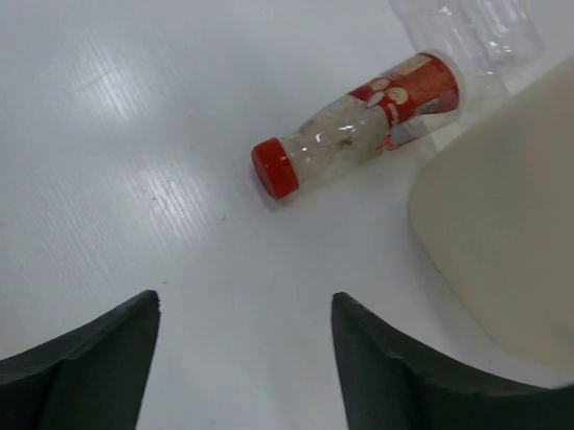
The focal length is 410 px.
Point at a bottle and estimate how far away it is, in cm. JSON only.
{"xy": [413, 99], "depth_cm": 26.6}
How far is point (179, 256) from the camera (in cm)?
29.0
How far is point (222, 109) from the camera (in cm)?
30.9
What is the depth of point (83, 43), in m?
0.298
